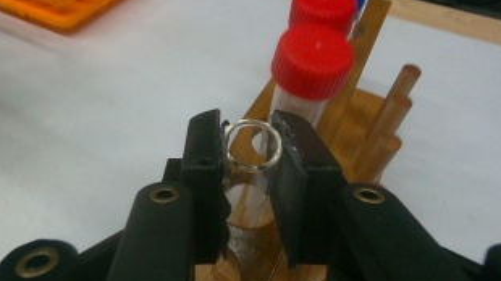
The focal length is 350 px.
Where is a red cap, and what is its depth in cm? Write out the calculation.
Position in the image: (312, 57)
Opposite edges: (276, 50), (346, 73)
Size in the image = sqrt((346 - 276)**2 + (73 - 50)**2) = 74 px
Actual size ~ 1.9 cm
Depth = focal length * actual size / size in the image = 350 * 1.9 / 74 = 9.0 cm
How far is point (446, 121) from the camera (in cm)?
25.7
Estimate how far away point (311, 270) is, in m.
0.168
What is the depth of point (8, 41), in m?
0.319
